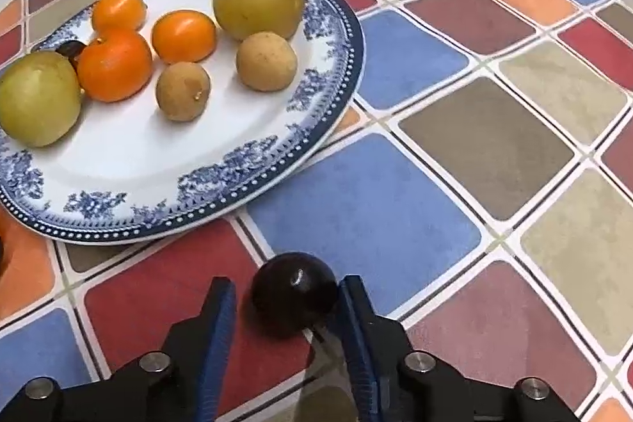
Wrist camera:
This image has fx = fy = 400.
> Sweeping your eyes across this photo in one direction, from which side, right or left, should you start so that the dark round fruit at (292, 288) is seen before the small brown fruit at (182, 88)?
right
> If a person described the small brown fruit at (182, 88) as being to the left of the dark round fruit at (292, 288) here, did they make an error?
no
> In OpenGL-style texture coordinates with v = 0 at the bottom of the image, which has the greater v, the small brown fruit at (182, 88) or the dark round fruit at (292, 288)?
the small brown fruit
